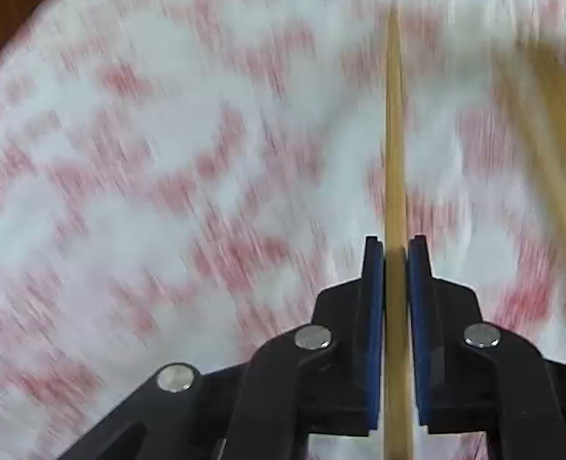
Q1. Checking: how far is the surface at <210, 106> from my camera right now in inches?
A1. 8.7

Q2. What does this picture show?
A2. A black gripper with blue-lined fingers is closed around a thin wooden stick above a white cloth with a red pattern, with more light-brown sticks blurred at the right.

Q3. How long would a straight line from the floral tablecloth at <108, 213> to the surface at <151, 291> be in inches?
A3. 1.9

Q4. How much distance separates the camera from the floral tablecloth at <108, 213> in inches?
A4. 7.7

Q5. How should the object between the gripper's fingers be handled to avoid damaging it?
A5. Grip it gently and avoid bending it, since it is thin and could snap.

